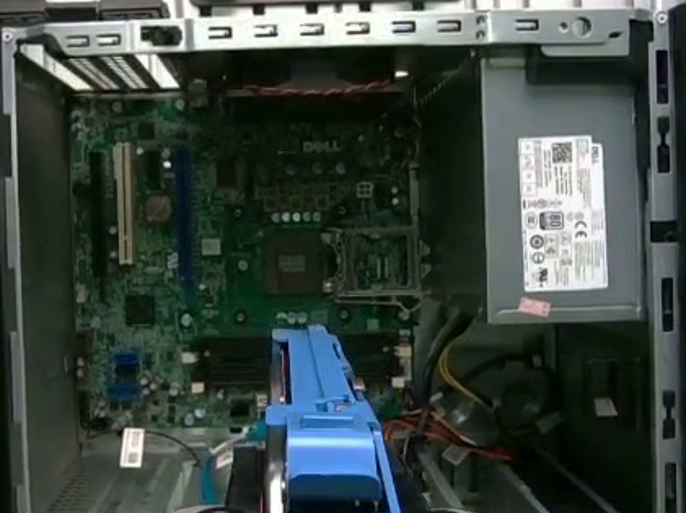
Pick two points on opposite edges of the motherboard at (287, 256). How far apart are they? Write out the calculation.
Real size ≈ 24.6 cm
Edges: (75, 263), (422, 253)
Apparent size = √((422 - 75)² + (263 - 253)²) = 347 px
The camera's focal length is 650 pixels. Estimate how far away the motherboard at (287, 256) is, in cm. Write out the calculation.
Distance from the camera = focal length × real size / apparent size = 650 × 24.6 / 347 = 46.1 cm
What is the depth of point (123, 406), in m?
0.46
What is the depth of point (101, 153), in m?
0.46
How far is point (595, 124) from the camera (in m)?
0.32
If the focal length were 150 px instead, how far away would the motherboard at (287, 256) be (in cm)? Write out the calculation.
Distance from the camera = focal length × real size / apparent size = 150 × 24.6 / 347 = 10.6 cm
